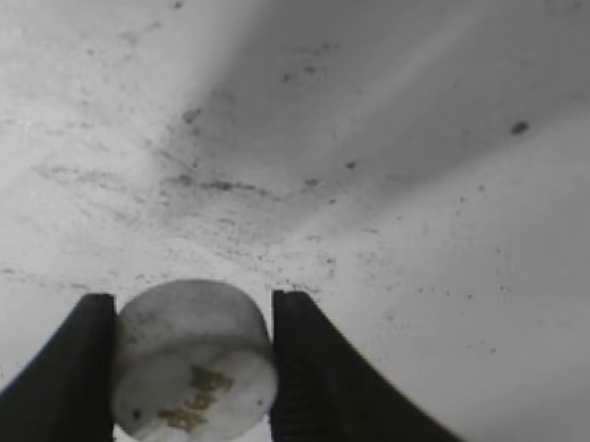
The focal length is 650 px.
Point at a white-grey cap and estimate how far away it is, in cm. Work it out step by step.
Pixel: (193, 371)
Opposite edges: (114, 365), (274, 365)
Span in the image = 274 - 114 = 160 px
True span: about 2.6 cm
Depth = focal length * true span / span in the image = 650 * 2.6 / 160 = 10.6 cm
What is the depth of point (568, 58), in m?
0.106
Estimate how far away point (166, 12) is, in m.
0.112
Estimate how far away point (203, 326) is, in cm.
10.2
